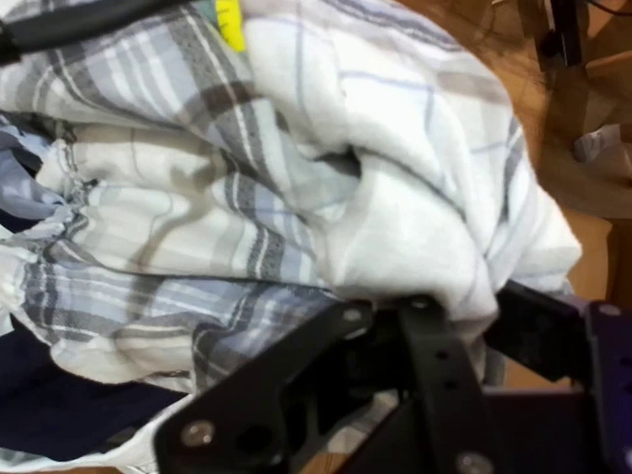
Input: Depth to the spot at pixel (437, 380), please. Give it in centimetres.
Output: 8.9 centimetres
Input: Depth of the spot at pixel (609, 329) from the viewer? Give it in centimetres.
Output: 10.7 centimetres
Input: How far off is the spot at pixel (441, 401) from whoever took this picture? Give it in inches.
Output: 3.3 inches
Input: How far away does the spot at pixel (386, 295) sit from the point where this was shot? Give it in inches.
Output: 5.2 inches
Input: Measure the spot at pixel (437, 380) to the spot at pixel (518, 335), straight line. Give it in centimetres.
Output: 3.9 centimetres
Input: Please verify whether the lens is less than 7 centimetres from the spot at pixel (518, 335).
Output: No
